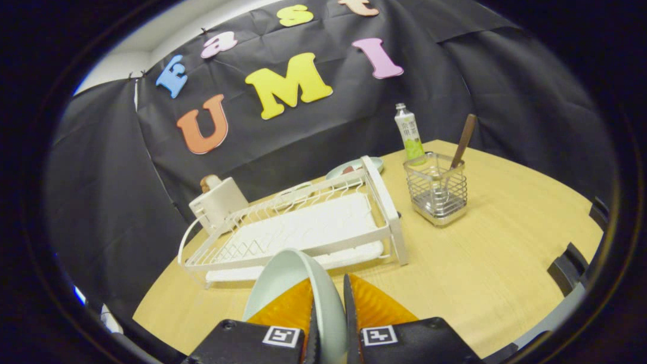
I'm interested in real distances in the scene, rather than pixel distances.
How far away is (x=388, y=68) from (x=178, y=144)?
3.795ft

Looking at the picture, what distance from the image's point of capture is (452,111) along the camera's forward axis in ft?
2.486

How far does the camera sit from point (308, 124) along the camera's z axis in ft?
2.693

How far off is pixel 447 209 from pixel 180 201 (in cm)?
119.0

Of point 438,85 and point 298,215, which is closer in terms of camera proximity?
point 298,215

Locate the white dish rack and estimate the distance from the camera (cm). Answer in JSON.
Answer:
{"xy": [304, 224], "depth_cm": 44.0}

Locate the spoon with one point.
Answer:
(462, 140)

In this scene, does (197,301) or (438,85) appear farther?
(438,85)

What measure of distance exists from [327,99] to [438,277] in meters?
0.839

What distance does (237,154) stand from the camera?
847mm

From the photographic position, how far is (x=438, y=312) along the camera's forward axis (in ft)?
0.448

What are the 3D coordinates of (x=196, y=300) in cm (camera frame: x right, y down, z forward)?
(-29.3, 28.9, 27.0)

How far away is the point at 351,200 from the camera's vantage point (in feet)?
1.532

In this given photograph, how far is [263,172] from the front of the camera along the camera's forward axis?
0.875 metres

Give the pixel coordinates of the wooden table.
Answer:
[501, 254]

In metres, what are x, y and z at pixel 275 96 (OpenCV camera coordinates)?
(-0.222, -0.455, 0.782)

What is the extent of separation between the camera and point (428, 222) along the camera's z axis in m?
0.304

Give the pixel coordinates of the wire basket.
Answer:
[436,188]

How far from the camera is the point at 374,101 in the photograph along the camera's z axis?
78.5cm

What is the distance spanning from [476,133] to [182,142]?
1.583 metres

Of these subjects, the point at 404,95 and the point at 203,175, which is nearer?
the point at 404,95

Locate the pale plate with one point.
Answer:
(295, 278)
